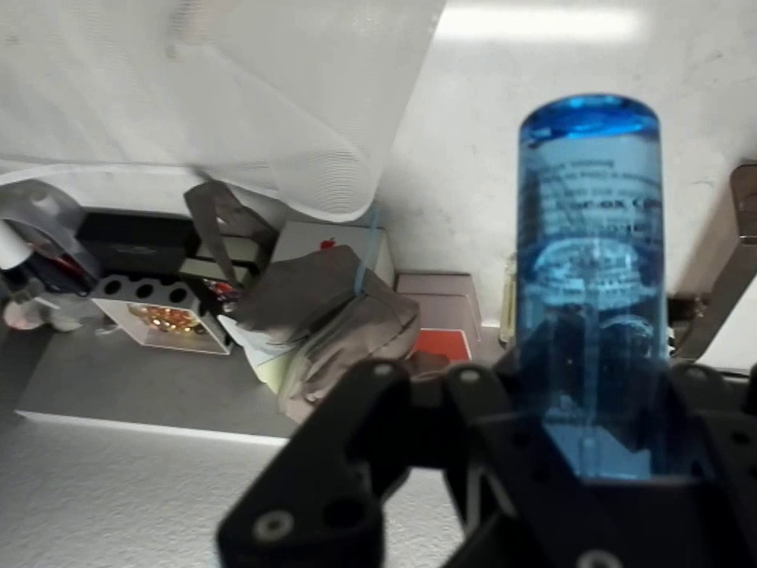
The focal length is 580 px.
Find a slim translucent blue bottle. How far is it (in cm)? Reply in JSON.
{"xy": [591, 304], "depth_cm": 12.9}
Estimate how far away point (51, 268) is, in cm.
57.5
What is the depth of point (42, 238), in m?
0.54
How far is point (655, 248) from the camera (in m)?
0.13
